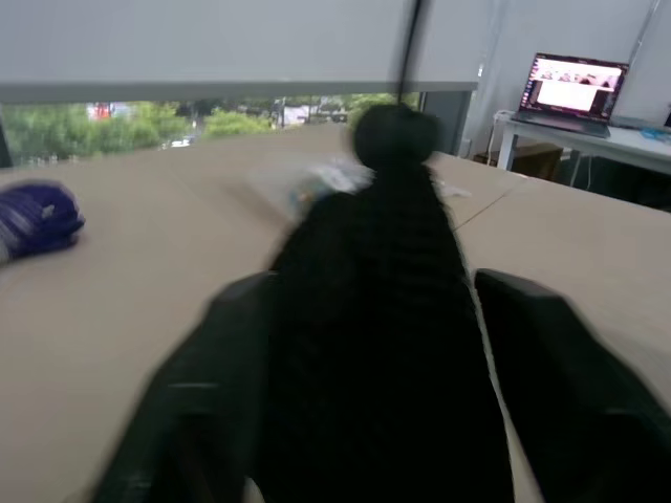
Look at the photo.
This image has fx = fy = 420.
**Question:** How long would a straight line from the pouch at (387, 347) to pixel (427, 190) be, in cm? Digits only.
**Answer:** 3.8

**Question:** The pouch at (387, 347) is how far from the camera, in cm? Digits only.
**Answer:** 9.0

**Question:** Need the camera-distance difference: pixel (40, 198) minus pixel (234, 332). (Unit: cm) Digits only.
**Answer:** 20.5

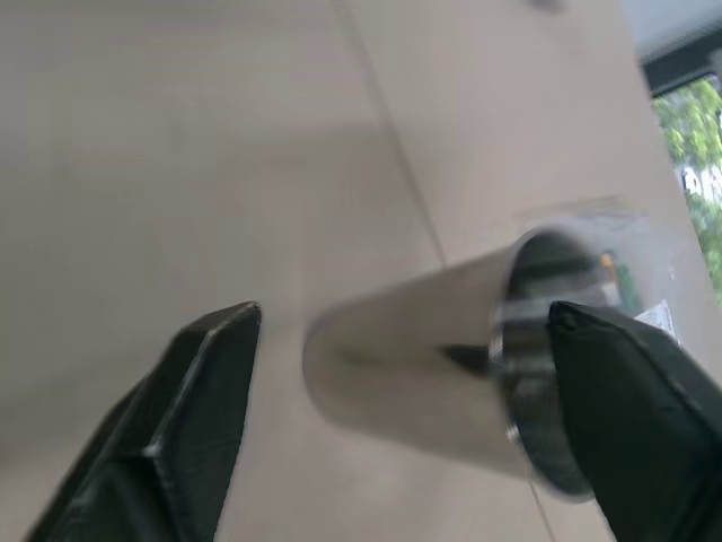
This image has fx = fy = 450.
**Question:** How long would a straight line from pixel (589, 337) to pixel (595, 334) be, in cm? Digits only.
**Answer:** 0.2

**Question:** Pixel (417, 221) is how far from the camera, in cm? Digits only.
**Answer:** 23.2

**Question:** Need the camera-distance difference: pixel (423, 246) minus pixel (595, 334). (Unit: cm) Digits only.
**Answer:** 15.1

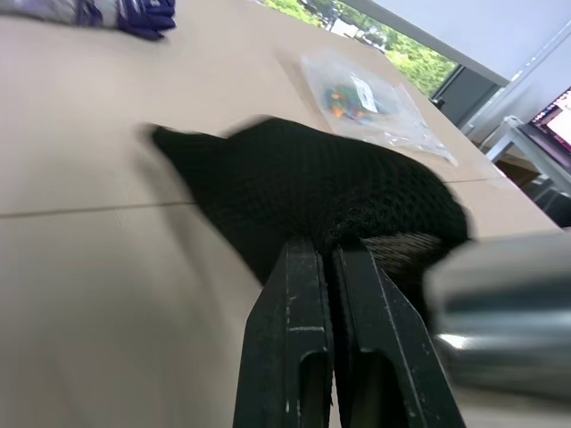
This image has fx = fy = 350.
**Question:** How long would a straight line from the black drawstring pouch at (303, 178) to pixel (412, 176) be, in cm? Digits only.
**Answer:** 3.3

**Question:** Pixel (412, 176) is how far from the camera, in cm? Digits only.
**Answer:** 10.6

**Question:** Need the camera-distance difference: pixel (317, 117) minus the black drawstring pouch at (303, 178). (Unit: cm) Digits only.
**Answer:** 25.1

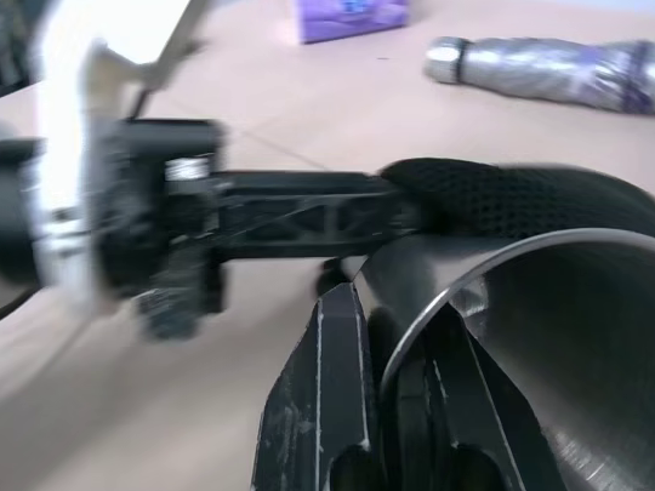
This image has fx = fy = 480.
**Question:** How long would a straight line from pixel (533, 98) to pixel (92, 41) be, in cm? Digits only.
**Answer:** 33.9

**Question:** Pixel (92, 41) is how far from the camera, in cm? Digits only.
**Answer:** 12.6

